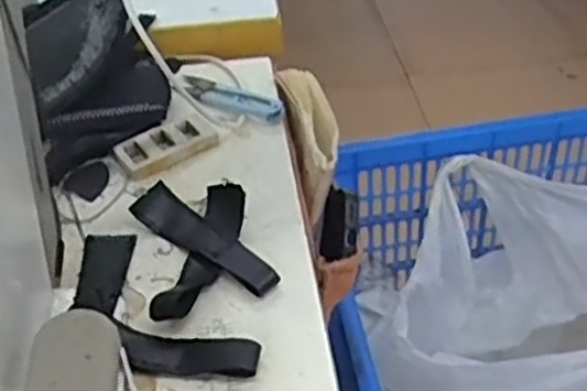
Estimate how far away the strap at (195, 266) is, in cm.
46.1
